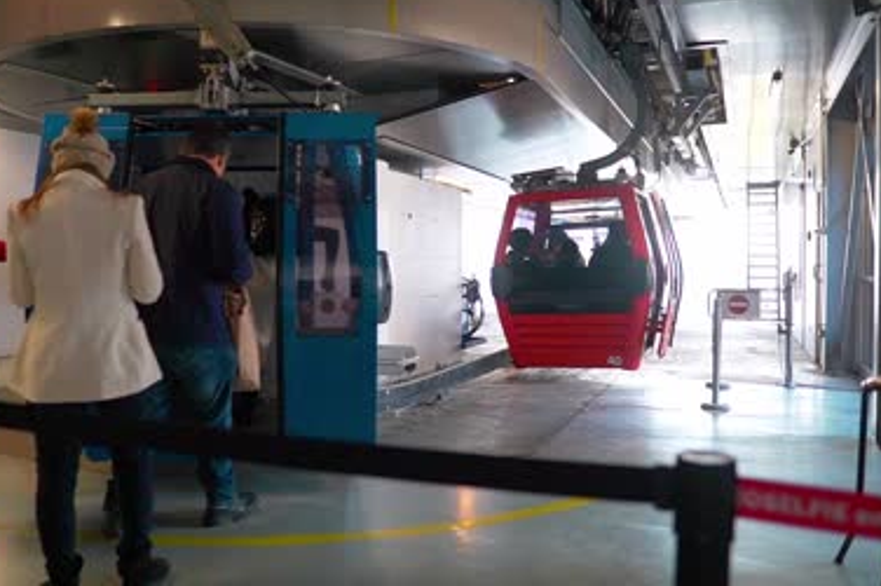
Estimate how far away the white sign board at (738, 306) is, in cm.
729.3
